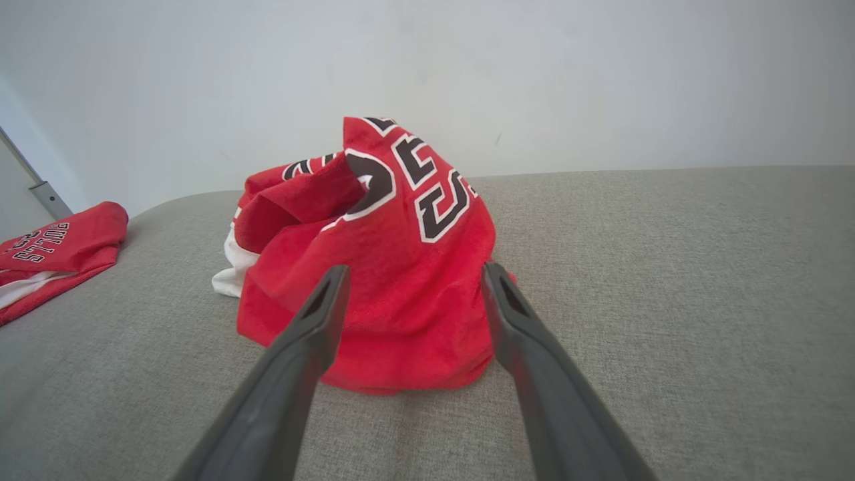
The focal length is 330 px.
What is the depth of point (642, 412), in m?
0.144
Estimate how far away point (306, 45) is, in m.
0.505
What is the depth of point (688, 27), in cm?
37.1
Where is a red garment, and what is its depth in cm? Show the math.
Location: (381, 267)
Opposite edges: (351, 389), (359, 118)
Size in the image = √((359 - 351)² + (389 - 118)²) = 271 px
Actual size ≈ 13.6 cm
Depth = focal length × actual size / size in the image = 330 × 13.6 / 271 = 16.6 cm
